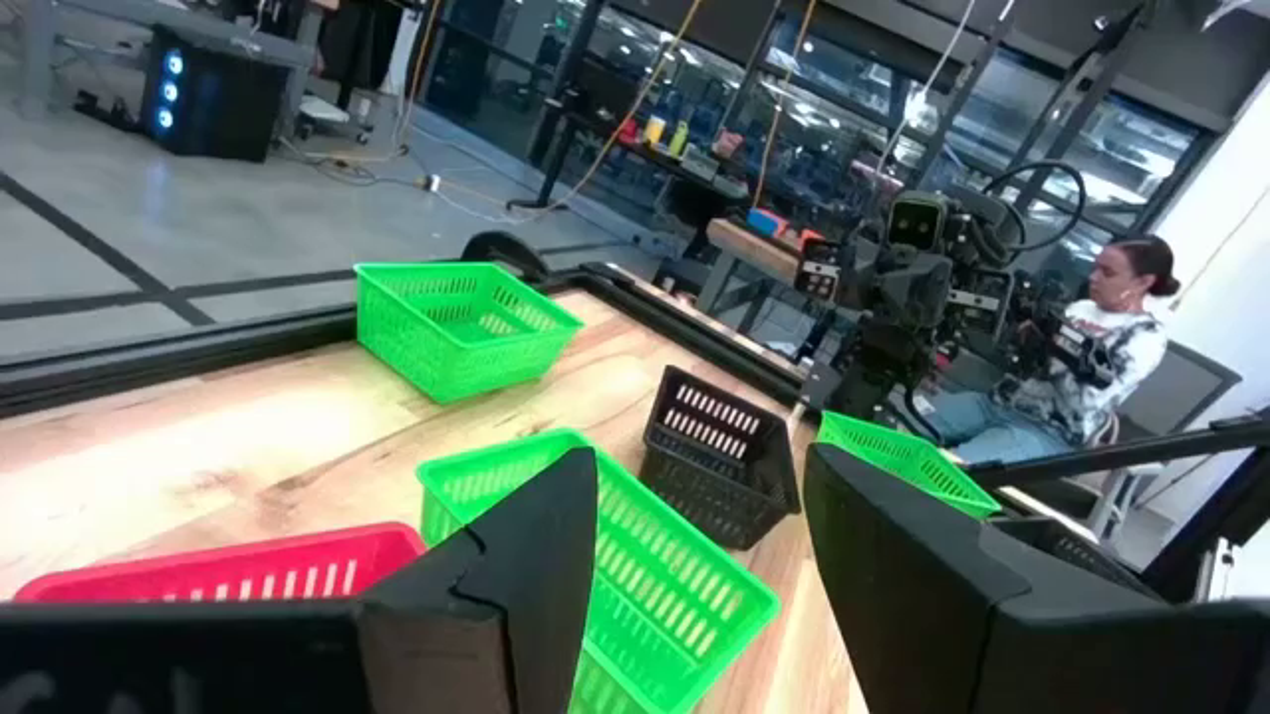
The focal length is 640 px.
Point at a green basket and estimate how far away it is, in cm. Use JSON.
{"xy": [421, 316], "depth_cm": 43.6}
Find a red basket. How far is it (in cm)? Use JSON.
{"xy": [328, 564], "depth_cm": 23.9}
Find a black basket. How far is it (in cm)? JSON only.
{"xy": [729, 447], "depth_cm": 56.1}
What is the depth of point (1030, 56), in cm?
351.0
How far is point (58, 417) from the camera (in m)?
0.30
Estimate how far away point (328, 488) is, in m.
0.34
